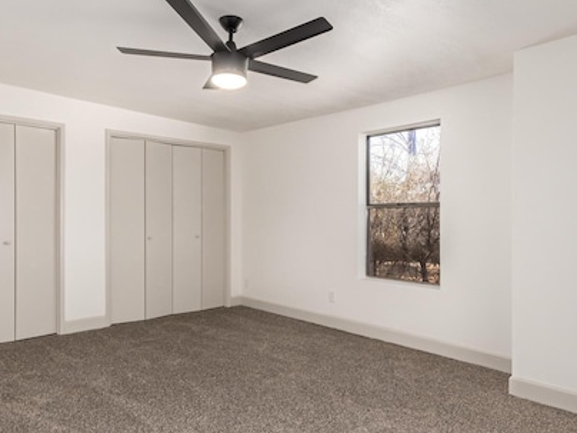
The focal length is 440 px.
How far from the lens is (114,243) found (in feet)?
15.9

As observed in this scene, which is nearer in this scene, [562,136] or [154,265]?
[562,136]

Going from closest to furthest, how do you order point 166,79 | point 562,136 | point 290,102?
point 562,136 → point 166,79 → point 290,102

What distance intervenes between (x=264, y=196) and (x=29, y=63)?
314 centimetres

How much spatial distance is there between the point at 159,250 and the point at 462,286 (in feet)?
11.0

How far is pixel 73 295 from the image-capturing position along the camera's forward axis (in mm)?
4437

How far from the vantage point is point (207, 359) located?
3.74 m

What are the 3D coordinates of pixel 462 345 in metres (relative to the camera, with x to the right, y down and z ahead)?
(1.50, 1.12, 3.95)

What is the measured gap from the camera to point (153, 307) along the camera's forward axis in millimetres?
5215

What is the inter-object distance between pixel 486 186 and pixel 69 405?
3.57 metres

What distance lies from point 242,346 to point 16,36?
10.2ft

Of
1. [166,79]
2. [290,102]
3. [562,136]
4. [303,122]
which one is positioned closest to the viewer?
[562,136]

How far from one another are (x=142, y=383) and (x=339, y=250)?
8.42ft

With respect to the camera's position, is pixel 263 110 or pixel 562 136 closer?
pixel 562 136

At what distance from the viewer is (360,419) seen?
269cm

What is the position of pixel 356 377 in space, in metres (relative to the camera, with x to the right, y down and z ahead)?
(0.51, 1.24, 3.41)

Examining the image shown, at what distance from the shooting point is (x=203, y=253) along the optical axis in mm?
5736

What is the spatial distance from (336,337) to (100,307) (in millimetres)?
2547

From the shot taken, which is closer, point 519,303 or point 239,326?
point 519,303

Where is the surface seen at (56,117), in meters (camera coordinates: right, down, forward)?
(-2.35, -1.00, 4.31)

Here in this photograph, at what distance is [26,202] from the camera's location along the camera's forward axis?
4.18m

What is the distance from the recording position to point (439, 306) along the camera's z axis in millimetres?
4123

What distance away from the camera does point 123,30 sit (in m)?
2.79
